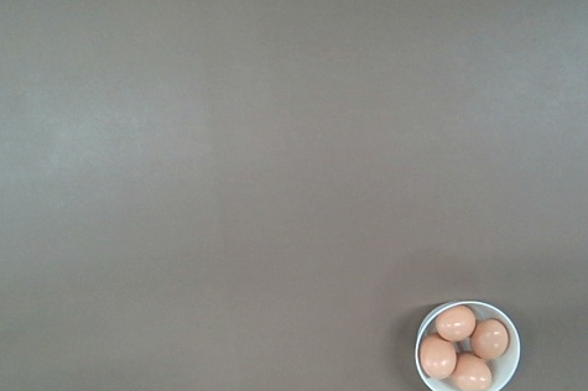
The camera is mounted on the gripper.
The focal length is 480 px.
I want a half-size crop that excludes the small smooth tan-orange oval egg at (489, 339). Which half do I discard, left or right?
Answer: right
Is the small smooth tan-orange oval egg at (489, 339) farther from the left or right edge of the photo?
Answer: left
